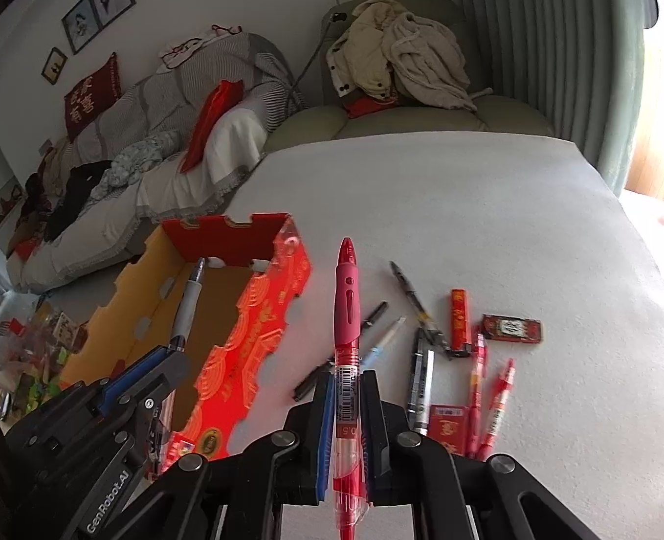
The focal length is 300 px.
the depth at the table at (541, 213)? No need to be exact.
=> 350 millimetres
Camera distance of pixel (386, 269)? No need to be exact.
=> 346 millimetres
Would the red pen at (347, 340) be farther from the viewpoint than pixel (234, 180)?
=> no
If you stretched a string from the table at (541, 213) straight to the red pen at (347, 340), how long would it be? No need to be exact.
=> 388 millimetres
